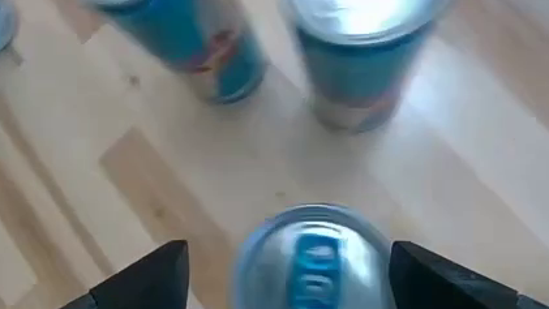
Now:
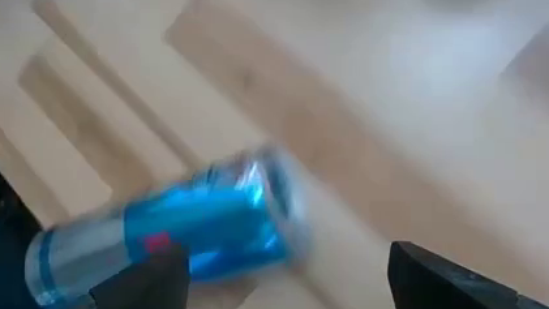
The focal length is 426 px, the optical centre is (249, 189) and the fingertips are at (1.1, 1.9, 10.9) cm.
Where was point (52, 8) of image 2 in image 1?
[5, 107]
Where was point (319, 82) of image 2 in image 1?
[214, 227]
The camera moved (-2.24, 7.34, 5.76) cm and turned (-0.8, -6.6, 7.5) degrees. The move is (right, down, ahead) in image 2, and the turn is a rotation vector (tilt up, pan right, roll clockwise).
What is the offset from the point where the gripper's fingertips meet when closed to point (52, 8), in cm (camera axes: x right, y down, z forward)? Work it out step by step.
In image 1: (5, 107)
Lens distortion: small
Corrected for the turn = (5, 107) rotated by (0.8, 6.6, -7.5) degrees = (58, 133)
Disparity in y = 133 − 8 = 125 px
Pixels from centre = 133 − 189 = -56 px
Depth = (focal length × move down − pixels from centre × move ahead) ÷ disparity = (426 × 7.34 − (-56) × 5.76) ÷ 125 = (3126.84 − (-322.56)) ÷ 125 = 3449.4 ÷ 125 = 27.6 cm
Right of the camera ≈ -12.9 cm
Down from the camera ≈ -11.8 cm
From the fingertips = (right, down, depth) − fingertips = (-12.9, -11.8, 27.6) − (1.1, 1.9, 10.9) = (-14.0, -13.7, 16.7) cm
Between the fingers? no
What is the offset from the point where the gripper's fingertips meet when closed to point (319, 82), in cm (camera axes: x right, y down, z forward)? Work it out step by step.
In image 1: (214, 227)
Lens distortion: small
Corrected for the turn = (214, 227) rotated by (0.8, 6.6, -7.5) degrees = (268, 222)
Disparity in y = 222 − 82 = 140 px
Pixels from centre = 222 − 189 = 33 px
Depth = (focal length × move down − pixels from centre × move ahead) ÷ disparity = (426 × 7.34 − 33 × 5.76) ÷ 140 = (3126.84 − 190.08) ÷ 140 = 2936.76 ÷ 140 = 21.0 cm
Right of the camera = (x − centre x) × depth ÷ focal length = (319 − 249) × 21.0 ÷ 426 = 3.5 cm
Down from the camera = (y − centre y) × depth ÷ focal length = (82 − 189) × 21.0 ÷ 426 = -5.3 cm
From the fingertips = (right, down, depth) − fingertips = (3.5, -5.3, 21.0) − (1.1, 1.9, 10.9) = (2.4, -7.2, 10.1) cm
Between the fingers? no
